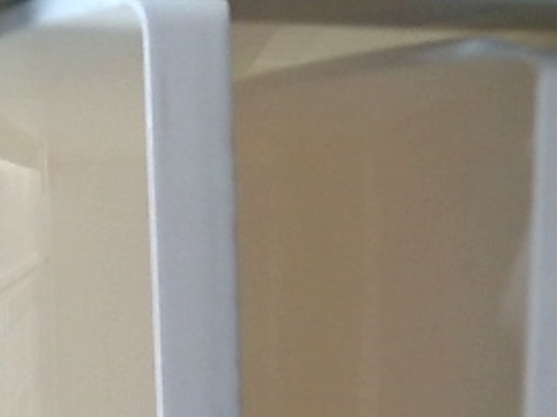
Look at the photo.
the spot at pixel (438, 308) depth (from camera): 7.3 inches
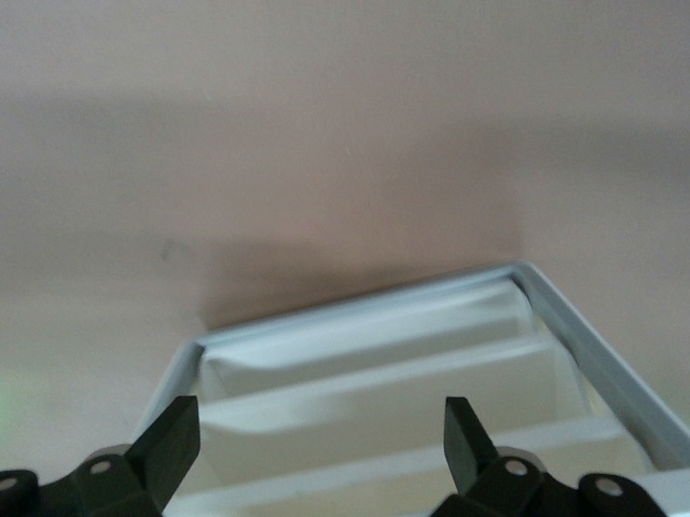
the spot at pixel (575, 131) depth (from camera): 10.9 inches
